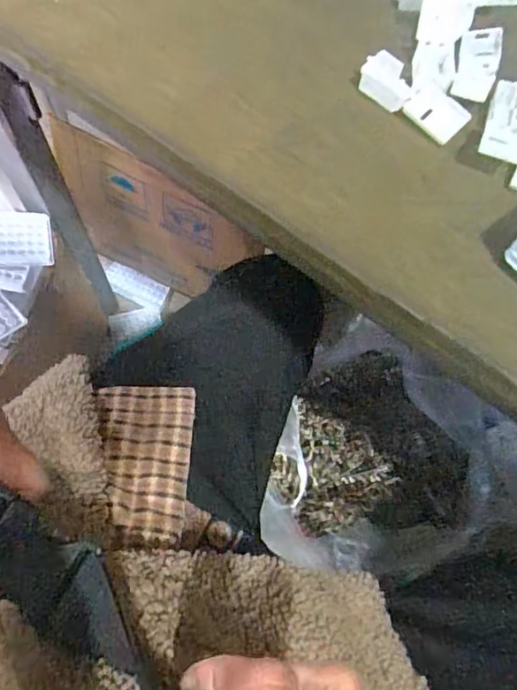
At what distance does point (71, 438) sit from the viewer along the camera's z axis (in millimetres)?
317

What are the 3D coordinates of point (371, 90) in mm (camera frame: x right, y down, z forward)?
(56, -126, 266)

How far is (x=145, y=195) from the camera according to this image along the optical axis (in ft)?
2.67

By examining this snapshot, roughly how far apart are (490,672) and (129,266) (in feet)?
2.78

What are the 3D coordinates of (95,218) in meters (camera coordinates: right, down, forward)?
(-0.295, -0.228, 0.963)

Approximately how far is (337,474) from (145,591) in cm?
53.3

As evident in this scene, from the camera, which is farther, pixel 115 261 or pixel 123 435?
pixel 115 261

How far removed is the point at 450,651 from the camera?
2.093 feet

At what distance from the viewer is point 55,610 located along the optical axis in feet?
0.66

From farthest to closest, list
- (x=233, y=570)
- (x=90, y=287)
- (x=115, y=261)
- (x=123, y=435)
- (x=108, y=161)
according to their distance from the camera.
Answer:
(x=115, y=261), (x=90, y=287), (x=108, y=161), (x=123, y=435), (x=233, y=570)

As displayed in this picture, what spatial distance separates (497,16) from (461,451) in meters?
0.56

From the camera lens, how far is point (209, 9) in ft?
0.99

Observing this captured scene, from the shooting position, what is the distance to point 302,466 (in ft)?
2.22

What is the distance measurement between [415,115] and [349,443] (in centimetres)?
55.3

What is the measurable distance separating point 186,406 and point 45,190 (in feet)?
1.61

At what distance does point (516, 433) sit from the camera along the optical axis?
0.70 meters

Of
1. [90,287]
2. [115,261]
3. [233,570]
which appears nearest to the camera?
[233,570]

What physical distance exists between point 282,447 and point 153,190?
420 millimetres

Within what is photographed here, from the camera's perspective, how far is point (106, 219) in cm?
94.7

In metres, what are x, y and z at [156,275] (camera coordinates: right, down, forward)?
(-0.192, -0.132, 1.007)

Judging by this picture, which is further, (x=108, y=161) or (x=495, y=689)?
(x=108, y=161)

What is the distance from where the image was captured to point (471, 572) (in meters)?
0.68
